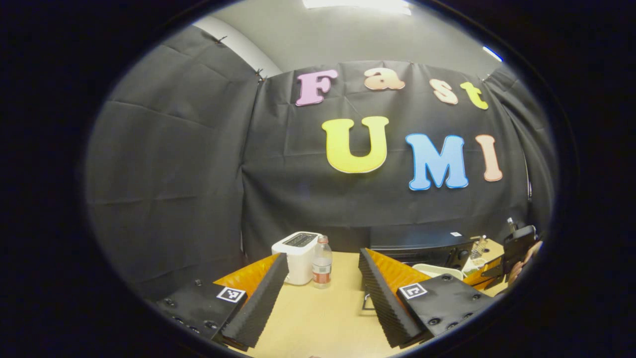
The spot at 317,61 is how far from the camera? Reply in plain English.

The depth of the spot at 317,61 is 202.1 centimeters.

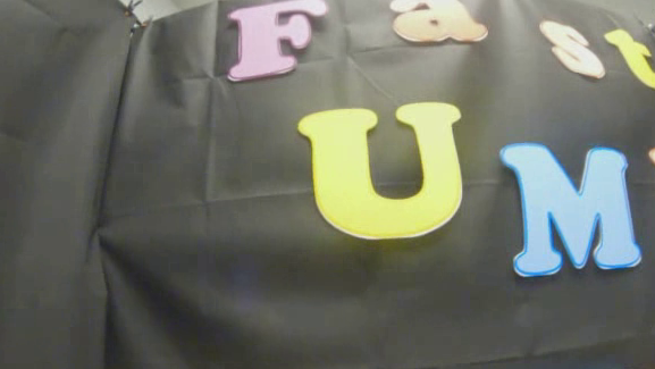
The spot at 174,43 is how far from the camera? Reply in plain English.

The depth of the spot at 174,43 is 107.1 centimeters.

